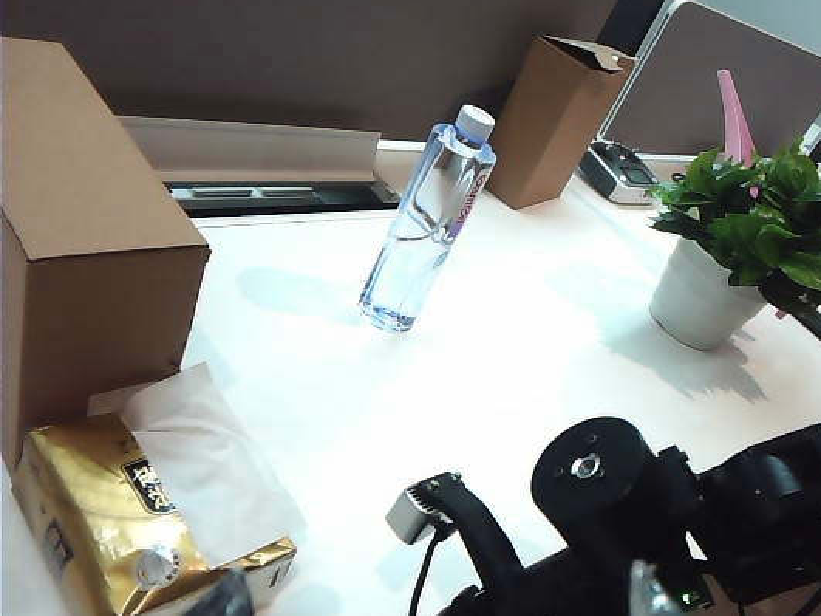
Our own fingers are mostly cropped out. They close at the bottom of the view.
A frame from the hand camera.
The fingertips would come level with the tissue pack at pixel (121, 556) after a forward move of 19 cm.
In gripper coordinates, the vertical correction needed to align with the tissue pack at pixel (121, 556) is 20 cm down.
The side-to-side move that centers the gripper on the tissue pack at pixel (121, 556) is 19 cm left.
